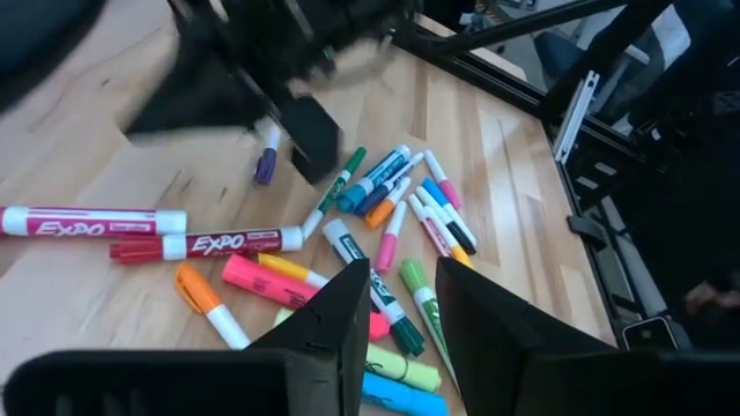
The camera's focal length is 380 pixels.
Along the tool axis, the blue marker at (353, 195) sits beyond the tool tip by 222 mm.
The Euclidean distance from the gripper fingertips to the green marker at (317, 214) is 212 mm.
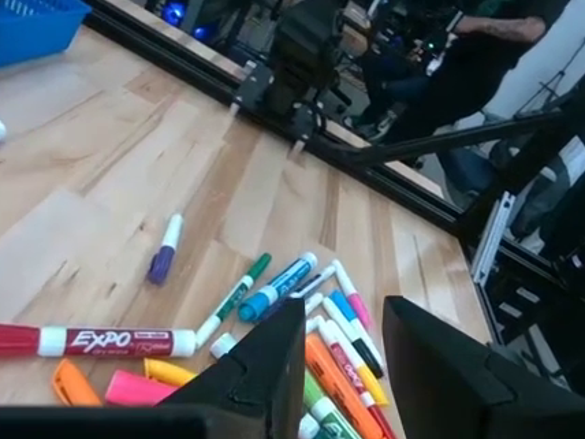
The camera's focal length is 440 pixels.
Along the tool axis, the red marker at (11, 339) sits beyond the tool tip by 112 mm.
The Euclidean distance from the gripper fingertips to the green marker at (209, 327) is 238 mm.
